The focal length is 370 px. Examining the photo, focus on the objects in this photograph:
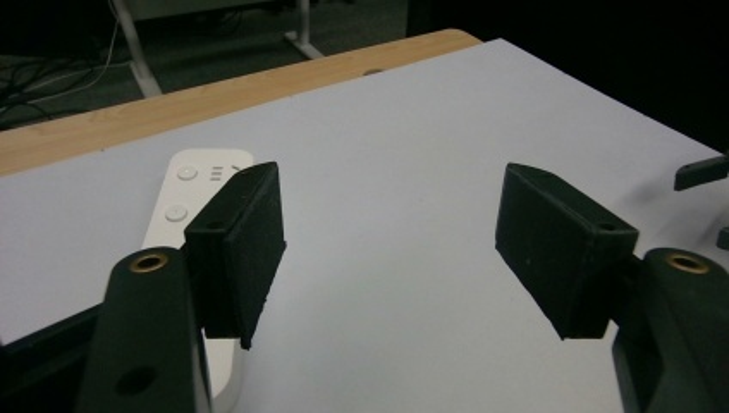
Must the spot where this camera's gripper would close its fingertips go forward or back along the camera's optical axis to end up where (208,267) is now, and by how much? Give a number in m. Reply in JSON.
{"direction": "back", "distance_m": 0.032}

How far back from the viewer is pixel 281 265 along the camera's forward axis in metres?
0.287

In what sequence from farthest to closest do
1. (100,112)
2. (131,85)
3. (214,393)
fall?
1. (131,85)
2. (100,112)
3. (214,393)

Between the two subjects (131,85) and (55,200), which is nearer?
(55,200)

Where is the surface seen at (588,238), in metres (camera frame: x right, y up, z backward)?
(0.045, -0.006, -0.075)

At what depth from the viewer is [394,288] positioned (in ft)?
0.940

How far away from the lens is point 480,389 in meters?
0.243

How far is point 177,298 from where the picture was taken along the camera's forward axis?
63mm

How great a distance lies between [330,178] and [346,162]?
0.092 feet

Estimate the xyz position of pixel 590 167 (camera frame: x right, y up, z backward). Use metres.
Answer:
(0.254, 0.044, -0.417)

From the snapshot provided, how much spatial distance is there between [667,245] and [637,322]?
363mm

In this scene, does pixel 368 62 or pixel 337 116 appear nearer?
pixel 337 116

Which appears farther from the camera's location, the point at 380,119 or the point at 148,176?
the point at 380,119

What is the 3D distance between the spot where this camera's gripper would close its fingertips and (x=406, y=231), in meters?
0.222

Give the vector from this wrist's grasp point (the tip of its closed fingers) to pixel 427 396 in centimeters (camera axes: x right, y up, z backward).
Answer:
(3.5, -12.5, -12.9)

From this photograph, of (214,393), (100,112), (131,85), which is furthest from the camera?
(131,85)

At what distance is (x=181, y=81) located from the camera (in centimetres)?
161.9

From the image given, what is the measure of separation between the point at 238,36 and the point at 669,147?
2.003 m

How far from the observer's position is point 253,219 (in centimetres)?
8.7

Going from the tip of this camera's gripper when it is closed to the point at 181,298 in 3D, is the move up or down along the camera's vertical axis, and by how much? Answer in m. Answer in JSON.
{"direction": "down", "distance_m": 0.020}

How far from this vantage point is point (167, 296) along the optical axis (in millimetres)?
63

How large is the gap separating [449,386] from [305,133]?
0.908ft

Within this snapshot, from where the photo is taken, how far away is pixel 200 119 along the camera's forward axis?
422mm

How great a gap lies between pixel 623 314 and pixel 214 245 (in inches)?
3.28

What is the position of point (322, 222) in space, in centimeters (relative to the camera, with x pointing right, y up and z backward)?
(-3.6, -1.4, -32.0)

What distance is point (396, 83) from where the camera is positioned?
49.1cm

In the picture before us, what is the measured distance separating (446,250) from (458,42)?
468mm
